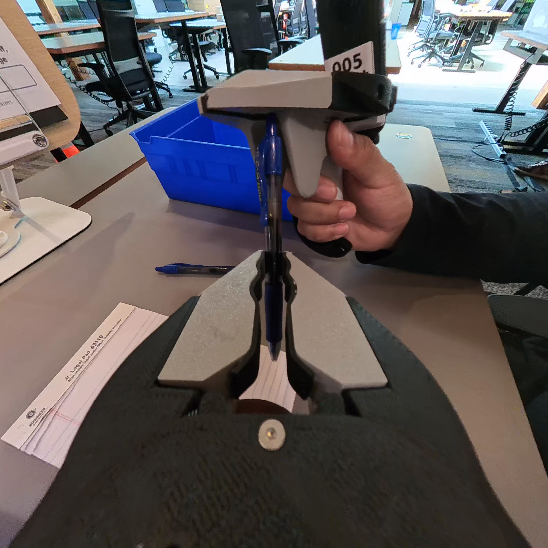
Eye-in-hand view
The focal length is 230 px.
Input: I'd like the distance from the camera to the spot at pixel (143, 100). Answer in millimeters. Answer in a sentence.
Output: In camera coordinates, the spot at pixel (143, 100) has a depth of 2870 mm.
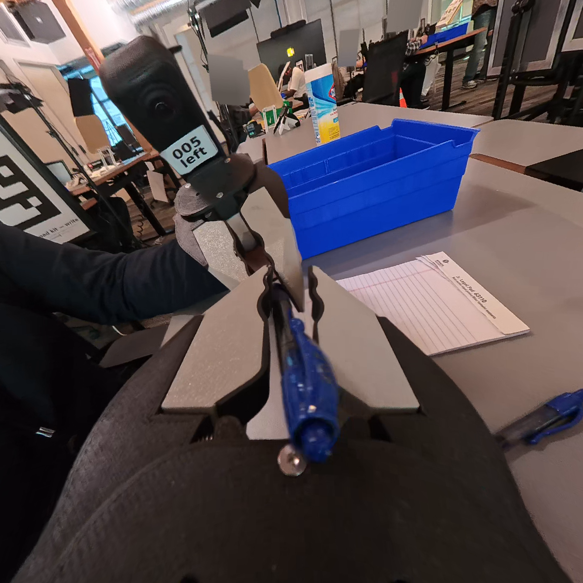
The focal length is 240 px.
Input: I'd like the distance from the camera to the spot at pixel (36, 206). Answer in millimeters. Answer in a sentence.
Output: In camera coordinates, the spot at pixel (36, 206) has a depth of 636 mm.
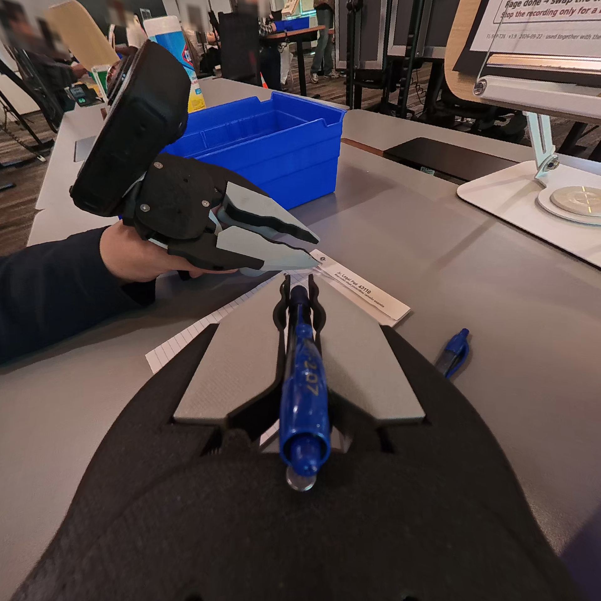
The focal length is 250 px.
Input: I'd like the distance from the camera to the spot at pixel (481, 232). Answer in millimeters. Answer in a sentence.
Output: In camera coordinates, the spot at pixel (481, 232) has a depth of 288 mm.
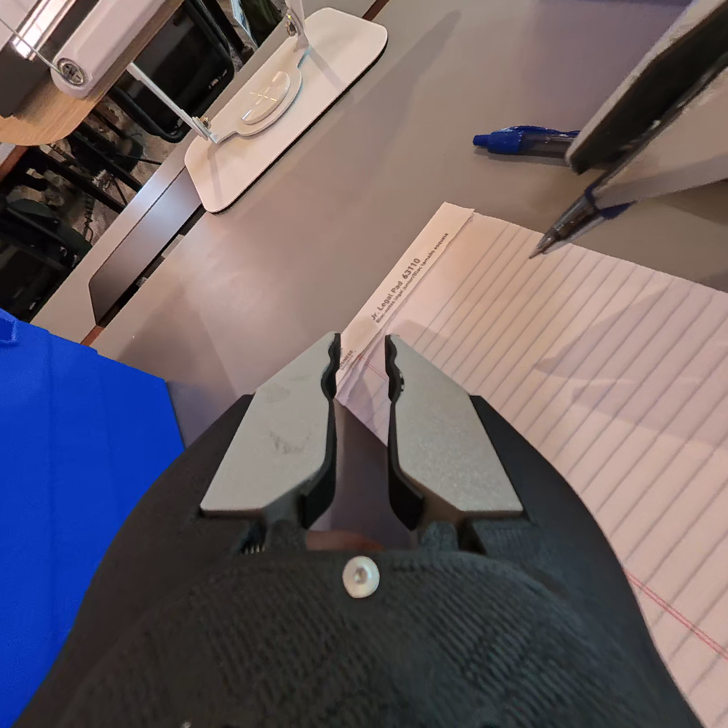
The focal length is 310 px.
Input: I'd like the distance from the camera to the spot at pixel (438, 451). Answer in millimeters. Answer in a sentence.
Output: In camera coordinates, the spot at pixel (438, 451) has a depth of 77 mm.
